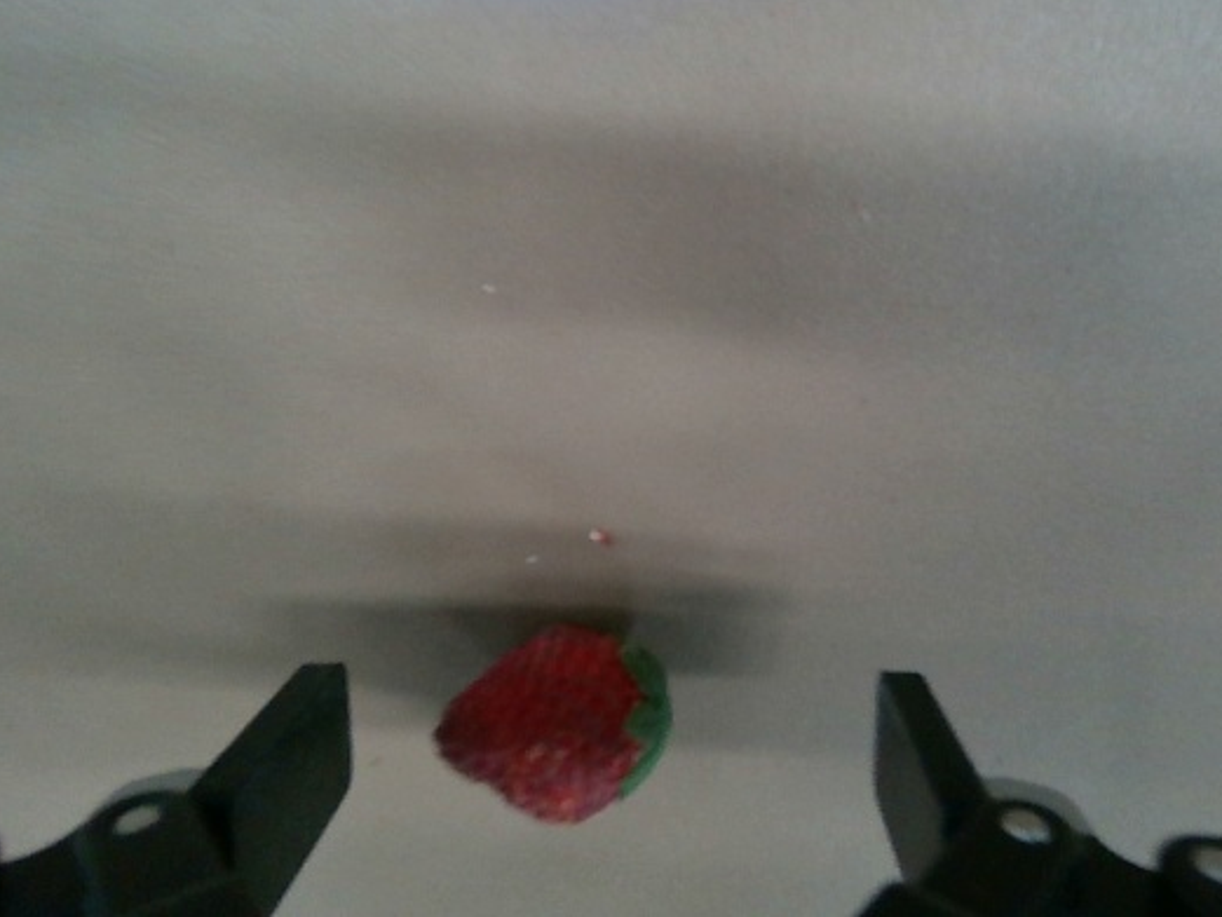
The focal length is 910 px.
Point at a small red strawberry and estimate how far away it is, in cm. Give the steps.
Location: (564, 723)
Edge pixels: (509, 803), (611, 637)
Span in the image = sqrt((611 - 509)**2 + (803 - 637)**2) = 195 px
True span ~ 3.1 cm
Depth = focal length * true span / span in the image = 910 * 3.1 / 195 = 14.5 cm
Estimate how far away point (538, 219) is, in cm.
14.1
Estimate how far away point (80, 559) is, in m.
0.155
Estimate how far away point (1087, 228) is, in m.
0.148
